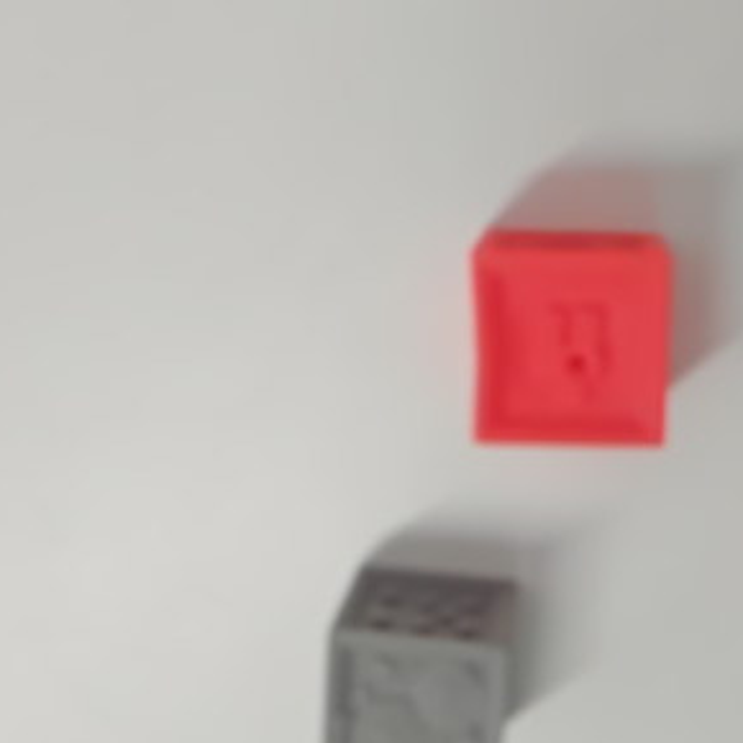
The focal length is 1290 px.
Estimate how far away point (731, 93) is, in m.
0.382
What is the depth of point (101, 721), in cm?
44.5
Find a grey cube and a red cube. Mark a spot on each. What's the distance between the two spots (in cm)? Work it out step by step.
Grey cube: at (418, 641), depth ≈ 37.5 cm
Red cube: at (572, 303), depth ≈ 35.3 cm
Difference in the image plane ≈ 10.5 cm
Depth difference = 37.5 − 35.3 = 2.2 cm
Distance = √(difference in the image plane² + depth difference²) = √(10.5² + 2.2²) = 10.7 cm
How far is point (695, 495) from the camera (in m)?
0.418
